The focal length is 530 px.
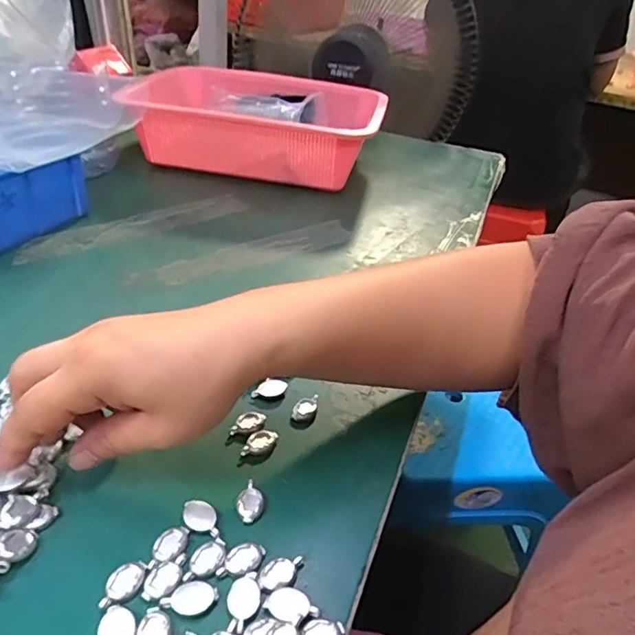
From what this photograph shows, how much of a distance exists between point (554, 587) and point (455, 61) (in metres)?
0.806

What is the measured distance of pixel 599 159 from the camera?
124.1cm

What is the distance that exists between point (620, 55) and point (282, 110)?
3.592 feet

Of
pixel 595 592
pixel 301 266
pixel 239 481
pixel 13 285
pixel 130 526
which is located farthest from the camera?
pixel 301 266

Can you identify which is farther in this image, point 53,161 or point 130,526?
point 53,161

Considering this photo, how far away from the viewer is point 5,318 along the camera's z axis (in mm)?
385

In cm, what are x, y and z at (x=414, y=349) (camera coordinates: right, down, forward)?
(5.5, 1.8, 29.9)

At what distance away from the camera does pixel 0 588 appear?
0.750 ft

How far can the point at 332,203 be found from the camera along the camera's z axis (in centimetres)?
59.9

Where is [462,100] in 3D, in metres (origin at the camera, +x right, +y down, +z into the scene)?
(0.238, -0.355, 0.874)

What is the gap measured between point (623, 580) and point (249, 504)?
165mm

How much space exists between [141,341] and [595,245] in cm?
23.3

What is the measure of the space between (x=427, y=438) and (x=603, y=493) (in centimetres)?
42.9

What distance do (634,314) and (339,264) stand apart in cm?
27.9

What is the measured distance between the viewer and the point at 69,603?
226 millimetres

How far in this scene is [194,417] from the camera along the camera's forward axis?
0.241 meters

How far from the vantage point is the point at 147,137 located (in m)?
0.606

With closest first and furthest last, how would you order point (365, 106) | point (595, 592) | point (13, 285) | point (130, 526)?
point (595, 592), point (130, 526), point (13, 285), point (365, 106)

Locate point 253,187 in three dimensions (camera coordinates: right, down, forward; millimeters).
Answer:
(-73, -150, 616)

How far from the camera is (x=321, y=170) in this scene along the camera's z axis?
592mm

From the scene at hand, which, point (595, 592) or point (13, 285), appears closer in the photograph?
point (595, 592)

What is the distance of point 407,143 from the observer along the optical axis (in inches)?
31.56

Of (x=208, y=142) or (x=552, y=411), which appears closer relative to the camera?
(x=552, y=411)
